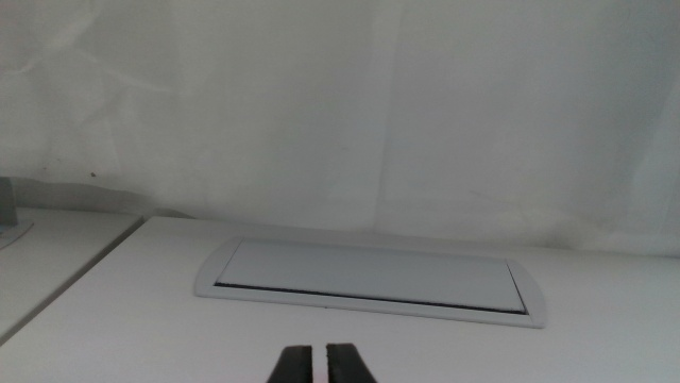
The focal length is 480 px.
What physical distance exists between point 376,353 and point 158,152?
14.38 inches

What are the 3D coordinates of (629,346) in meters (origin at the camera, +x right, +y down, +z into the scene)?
(0.247, 0.132, 0.419)

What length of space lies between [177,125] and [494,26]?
0.367 meters

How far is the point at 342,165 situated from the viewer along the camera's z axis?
567 millimetres

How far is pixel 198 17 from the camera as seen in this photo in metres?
0.510

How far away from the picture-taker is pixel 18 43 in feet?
1.770

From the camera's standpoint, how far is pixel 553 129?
530mm

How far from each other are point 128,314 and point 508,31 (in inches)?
17.82

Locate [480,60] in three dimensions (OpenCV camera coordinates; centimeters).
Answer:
(14.1, -13.9, 50.2)

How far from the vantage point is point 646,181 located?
54.8cm

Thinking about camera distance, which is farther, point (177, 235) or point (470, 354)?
point (177, 235)

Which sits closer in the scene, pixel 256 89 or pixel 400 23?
pixel 400 23

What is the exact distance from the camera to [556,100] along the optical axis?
51.6 cm

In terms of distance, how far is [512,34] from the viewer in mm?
490

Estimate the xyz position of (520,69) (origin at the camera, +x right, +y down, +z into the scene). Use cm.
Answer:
(18.3, -13.0, 50.4)

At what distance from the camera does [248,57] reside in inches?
20.57

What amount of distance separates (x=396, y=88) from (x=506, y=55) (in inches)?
4.58

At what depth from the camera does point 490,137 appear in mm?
538

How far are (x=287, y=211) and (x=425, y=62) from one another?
0.802 ft

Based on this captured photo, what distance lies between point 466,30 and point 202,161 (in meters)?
0.337

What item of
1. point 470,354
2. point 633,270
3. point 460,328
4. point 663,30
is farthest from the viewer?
point 633,270

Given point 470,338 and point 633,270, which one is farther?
point 633,270

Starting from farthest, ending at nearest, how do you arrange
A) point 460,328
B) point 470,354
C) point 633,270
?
point 633,270 → point 460,328 → point 470,354
